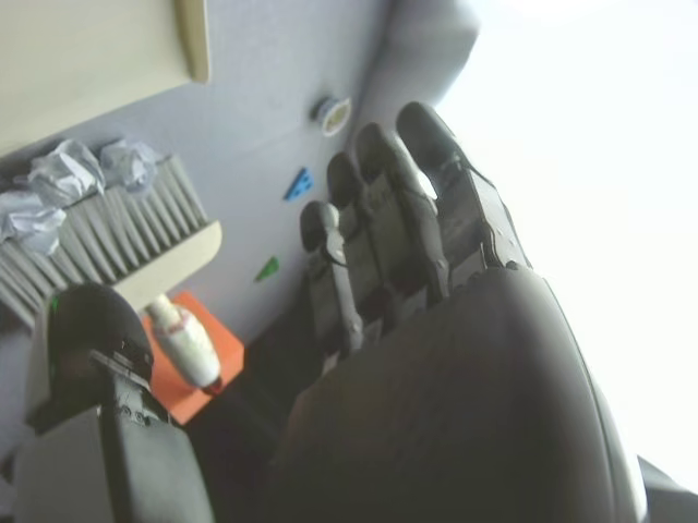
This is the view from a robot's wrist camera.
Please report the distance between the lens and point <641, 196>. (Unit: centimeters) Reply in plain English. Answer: The estimated depth of point <641, 196> from the camera is 35.3 cm.
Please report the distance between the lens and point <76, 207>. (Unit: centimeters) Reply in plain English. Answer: The estimated depth of point <76, 207> from the camera is 23.4 cm.
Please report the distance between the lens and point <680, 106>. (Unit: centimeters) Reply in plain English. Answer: The estimated depth of point <680, 106> from the camera is 28.7 cm.
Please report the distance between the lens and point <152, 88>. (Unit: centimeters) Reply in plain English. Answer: The estimated depth of point <152, 88> from the camera is 21.9 cm.
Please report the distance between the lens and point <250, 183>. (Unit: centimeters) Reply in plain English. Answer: The estimated depth of point <250, 183> from the camera is 38.9 cm.
